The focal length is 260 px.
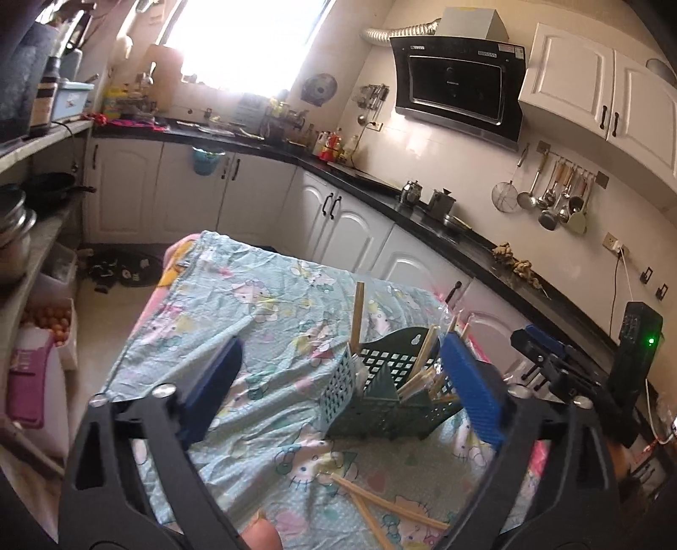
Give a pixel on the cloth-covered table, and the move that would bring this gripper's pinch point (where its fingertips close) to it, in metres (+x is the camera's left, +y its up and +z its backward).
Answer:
(254,305), offset (0.158, -0.033, -0.338)

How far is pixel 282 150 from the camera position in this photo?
1574 millimetres

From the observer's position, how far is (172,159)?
1.035 metres

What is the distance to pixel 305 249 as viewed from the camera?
148.4 cm

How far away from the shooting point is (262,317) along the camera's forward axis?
45.1 centimetres

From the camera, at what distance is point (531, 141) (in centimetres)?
97.2

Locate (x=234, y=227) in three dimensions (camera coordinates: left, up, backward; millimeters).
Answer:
(639, 260, -1507)

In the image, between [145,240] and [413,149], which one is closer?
[145,240]

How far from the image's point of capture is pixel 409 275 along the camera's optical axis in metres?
0.979

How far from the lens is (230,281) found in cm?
50.1

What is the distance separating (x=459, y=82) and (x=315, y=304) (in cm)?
140.1

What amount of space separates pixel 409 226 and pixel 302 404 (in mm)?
785

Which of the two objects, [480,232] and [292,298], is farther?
[480,232]

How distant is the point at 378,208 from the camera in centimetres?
106.2

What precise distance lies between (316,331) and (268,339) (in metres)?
0.098

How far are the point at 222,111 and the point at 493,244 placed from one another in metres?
1.923

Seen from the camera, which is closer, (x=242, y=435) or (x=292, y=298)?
(x=242, y=435)

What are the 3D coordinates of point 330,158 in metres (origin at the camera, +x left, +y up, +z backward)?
(0.055, 0.798, -1.758)
